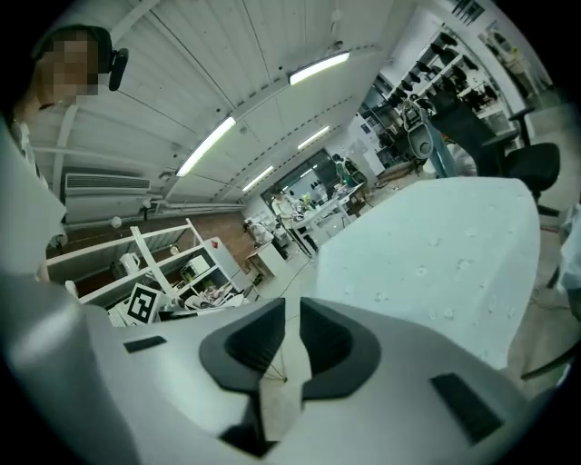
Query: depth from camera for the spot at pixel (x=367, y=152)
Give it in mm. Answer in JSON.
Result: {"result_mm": 4418}
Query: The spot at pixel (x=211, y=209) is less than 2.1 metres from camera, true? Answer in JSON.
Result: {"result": false}
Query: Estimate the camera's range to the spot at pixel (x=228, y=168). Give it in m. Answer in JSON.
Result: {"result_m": 3.193}
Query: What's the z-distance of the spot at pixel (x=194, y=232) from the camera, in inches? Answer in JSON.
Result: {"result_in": 83.5}
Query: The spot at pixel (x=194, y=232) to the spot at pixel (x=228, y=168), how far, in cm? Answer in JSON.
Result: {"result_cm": 197.8}
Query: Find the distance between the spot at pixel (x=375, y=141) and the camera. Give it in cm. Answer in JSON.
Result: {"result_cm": 431.4}
